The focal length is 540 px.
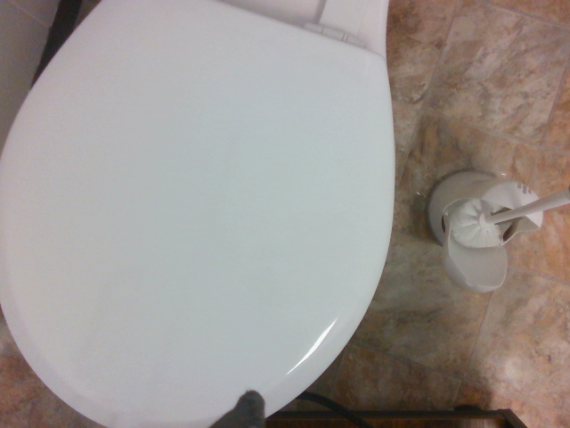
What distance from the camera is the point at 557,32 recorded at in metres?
0.83

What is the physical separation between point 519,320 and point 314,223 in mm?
580

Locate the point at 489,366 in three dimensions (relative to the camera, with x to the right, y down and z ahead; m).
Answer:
(0.319, 0.248, 0.856)

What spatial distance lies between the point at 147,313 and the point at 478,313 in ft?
1.99

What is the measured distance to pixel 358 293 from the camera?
41.8 centimetres

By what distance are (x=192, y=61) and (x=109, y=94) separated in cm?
7.0

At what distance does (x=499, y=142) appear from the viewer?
82.9 centimetres

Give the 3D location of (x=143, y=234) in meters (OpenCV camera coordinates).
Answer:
(-0.110, 0.019, 0.417)

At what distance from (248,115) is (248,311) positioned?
151mm

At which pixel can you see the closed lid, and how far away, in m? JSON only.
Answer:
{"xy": [195, 206], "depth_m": 0.416}

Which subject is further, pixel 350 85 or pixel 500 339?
pixel 500 339

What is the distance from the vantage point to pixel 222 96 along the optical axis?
423mm

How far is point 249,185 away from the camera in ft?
1.36

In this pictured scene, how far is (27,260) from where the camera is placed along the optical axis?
1.381 ft

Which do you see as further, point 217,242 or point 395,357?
point 395,357

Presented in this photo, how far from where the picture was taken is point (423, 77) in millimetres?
834

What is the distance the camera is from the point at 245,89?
1.387 feet
